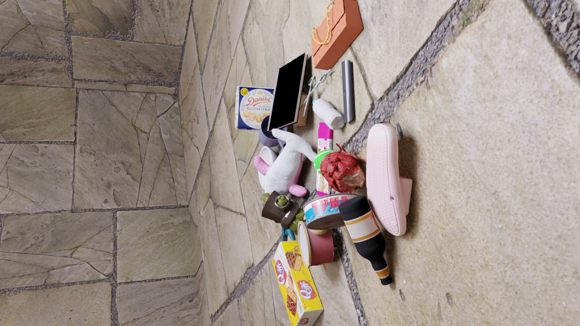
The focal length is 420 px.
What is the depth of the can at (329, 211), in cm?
92.4
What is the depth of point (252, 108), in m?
1.368
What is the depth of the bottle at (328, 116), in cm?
104.4
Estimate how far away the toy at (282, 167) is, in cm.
122.5
